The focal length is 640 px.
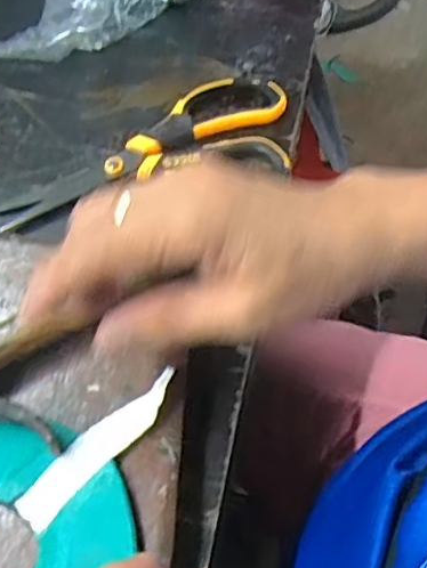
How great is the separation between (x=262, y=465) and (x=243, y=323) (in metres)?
0.34

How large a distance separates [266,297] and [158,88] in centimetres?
25.5

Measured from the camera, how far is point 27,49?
42.0cm

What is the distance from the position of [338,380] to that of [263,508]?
0.14 m

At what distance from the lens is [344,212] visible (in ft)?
0.85

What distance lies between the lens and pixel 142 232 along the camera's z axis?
0.23m

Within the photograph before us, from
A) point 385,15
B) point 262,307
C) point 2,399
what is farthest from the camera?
point 385,15

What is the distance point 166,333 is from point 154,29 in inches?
12.09

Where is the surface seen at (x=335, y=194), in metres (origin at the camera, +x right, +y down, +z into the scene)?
(0.051, -0.038, 0.269)

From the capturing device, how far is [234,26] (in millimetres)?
478

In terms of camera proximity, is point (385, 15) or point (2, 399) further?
point (385, 15)

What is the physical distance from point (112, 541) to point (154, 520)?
22mm

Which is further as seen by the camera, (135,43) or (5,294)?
(135,43)

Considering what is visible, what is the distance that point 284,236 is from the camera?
0.24m

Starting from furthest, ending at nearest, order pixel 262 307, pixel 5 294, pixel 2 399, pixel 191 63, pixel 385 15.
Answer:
1. pixel 385 15
2. pixel 191 63
3. pixel 5 294
4. pixel 2 399
5. pixel 262 307

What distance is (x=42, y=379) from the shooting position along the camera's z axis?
32.6 centimetres

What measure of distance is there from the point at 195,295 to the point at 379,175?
105 millimetres

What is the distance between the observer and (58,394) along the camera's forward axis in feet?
1.06

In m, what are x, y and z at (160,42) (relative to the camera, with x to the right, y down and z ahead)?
(-0.039, -0.177, 0.469)

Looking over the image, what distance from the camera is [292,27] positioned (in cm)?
47.7

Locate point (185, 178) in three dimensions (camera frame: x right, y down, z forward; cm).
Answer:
(-1.0, -3.9, 23.8)

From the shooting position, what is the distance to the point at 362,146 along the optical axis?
1.28 metres
